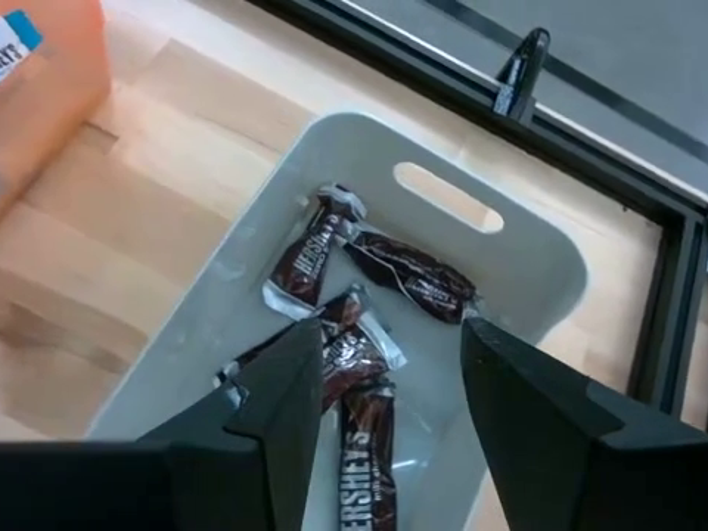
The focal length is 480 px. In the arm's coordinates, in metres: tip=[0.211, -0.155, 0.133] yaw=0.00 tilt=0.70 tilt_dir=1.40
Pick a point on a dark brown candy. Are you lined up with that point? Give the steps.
Dark brown candy: at (366, 480)
Going straight down, the gripper lands at: (341, 387)
Error right in the image ≈ 0.013 m
Error up in the image ≈ -0.042 m
Image right, in the arm's axes = (cos(yaw), sin(yaw)) = (cos(0.00), sin(0.00)) = (1.000, 0.000)
Image up, in the arm's axes = (-sin(yaw), cos(yaw)) = (0.000, 1.000)
Move = error right × image right + error up × image up = 0.013 × (1.000, 0.000) + (-0.042) × (0.000, 1.000) = (0.013, -0.042) m
New position = tip + move = (0.211, -0.155) + (0.013, -0.042) = (0.224, -0.197) m
Distance to move = √(0.013² + (-0.042)²) = 0.044 m
Lined up (within 0.02 m)? 0.044 ≥ 0.02, so no
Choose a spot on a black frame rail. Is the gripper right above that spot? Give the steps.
Black frame rail: at (494, 102)
Going straight down, the gripper lands at: (341, 387)
Error right in the image ≈ 0.093 m
Error up in the image ≈ 0.173 m
Image right, in the arm's axes = (cos(yaw), sin(yaw)) = (cos(0.00), sin(0.00)) = (1.000, 0.000)
Image up, in the arm's axes = (-sin(yaw), cos(yaw)) = (0.000, 1.000)
Move = error right × image right + error up × image up = 0.093 × (1.000, 0.000) + 0.173 × (0.000, 1.000) = (0.093, 0.173) m
New position = tip + move = (0.211, -0.155) + (0.093, 0.173) = (0.304, 0.018) m
Distance to move = √(0.093² + 0.173²) = 0.196 m
Lined up (within 0.02 m)? 0.196 ≥ 0.02, so no
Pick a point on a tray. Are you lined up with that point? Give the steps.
Tray: at (524, 264)
Going straight down, the gripper lands at: (341, 387)
Error right in the image ≈ 0.082 m
Error up in the image ≈ 0.055 m
Image right, in the arm's axes = (cos(yaw), sin(yaw)) = (cos(0.00), sin(0.00)) = (1.000, 0.000)
Image up, in the arm's axes = (-sin(yaw), cos(yaw)) = (0.000, 1.000)
Move = error right × image right + error up × image up = 0.082 × (1.000, 0.000) + 0.055 × (0.000, 1.000) = (0.082, 0.055) m
New position = tip + move = (0.211, -0.155) + (0.082, 0.055) = (0.293, -0.100) m
Distance to move = √(0.082² + 0.055²) = 0.099 m
Lined up (within 0.02 m)? 0.099 ≥ 0.02, so no
